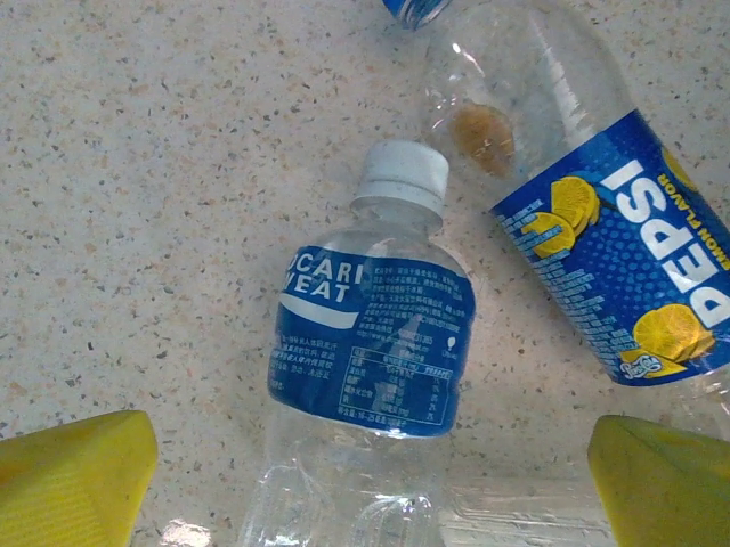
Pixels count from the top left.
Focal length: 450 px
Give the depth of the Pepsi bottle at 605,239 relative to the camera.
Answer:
13.5 cm.
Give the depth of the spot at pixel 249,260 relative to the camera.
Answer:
18.1 cm.
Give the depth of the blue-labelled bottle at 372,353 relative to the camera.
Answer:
11.7 cm.
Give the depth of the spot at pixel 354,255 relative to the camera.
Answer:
13.0 cm.
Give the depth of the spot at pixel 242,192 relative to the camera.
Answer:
18.4 cm.
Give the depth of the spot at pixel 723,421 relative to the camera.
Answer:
18.3 cm.
